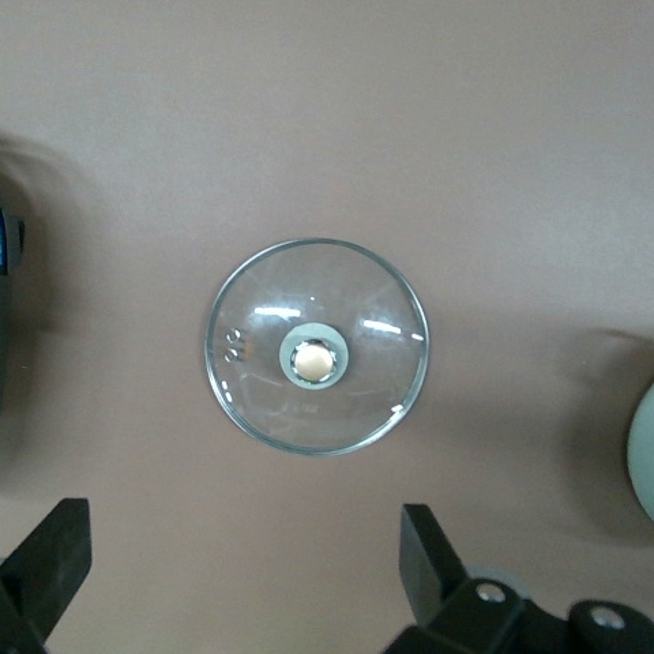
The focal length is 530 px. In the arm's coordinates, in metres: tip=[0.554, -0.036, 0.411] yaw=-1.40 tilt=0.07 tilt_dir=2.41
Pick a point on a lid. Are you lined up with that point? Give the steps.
Lid: pixel (319, 339)
Spot straight below the gripper: (290, 345)
Offset right in the picture ≈ 0.028 m
Offset up in the picture ≈ 0.006 m
Picture right, in the arm's axes = (cos(yaw), sin(yaw)) = (cos(-1.40), sin(-1.40)) = (0.170, -0.985)
Picture up, in the arm's axes = (-sin(yaw), cos(yaw)) = (0.985, 0.170)
Move = offset right · picture right + offset up · picture up = 0.028 · (0.170, -0.985) + 0.006 · (0.985, 0.170) = (0.011, -0.027) m
Target = tip + move = (0.554, -0.036) + (0.011, -0.027) = (0.565, -0.063) m
Length of the move = √(0.011² + (-0.027)²) = 0.029 m
Lined up (within 0.02 m)? 0.029 ≥ 0.02, so no
